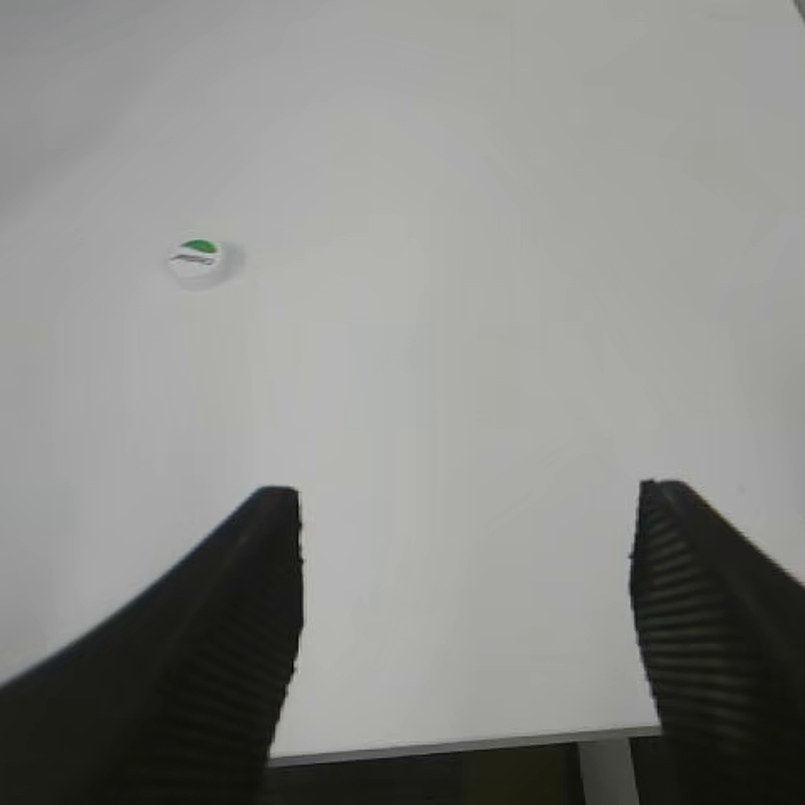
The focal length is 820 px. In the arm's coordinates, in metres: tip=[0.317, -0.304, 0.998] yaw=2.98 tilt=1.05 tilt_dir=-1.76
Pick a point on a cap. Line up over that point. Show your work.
Cap: at (197, 262)
Going straight down, the gripper lands at: (427, 803)
Gap right in the image: about -0.135 m
Gap up in the image: about 0.276 m
Image right, in the arm's axes = (cos(yaw), sin(yaw)) = (cos(2.98), sin(2.98)) = (-0.987, 0.161)
Image up, in the arm's axes = (-sin(yaw), cos(yaw)) = (-0.161, -0.987)
Move = gap right * image right + gap up * image up = -0.135 * (-0.987, 0.161) + 0.276 * (-0.161, -0.987) = (0.089, -0.294) m
Target = tip + move = (0.317, -0.304) + (0.089, -0.294) = (0.406, -0.598) m
Distance to move = sqrt(0.089^2 + (-0.294)^2) = 0.307 m
Lined up to begin with (within 0.02 m)? 0.307 >= 0.02, so no
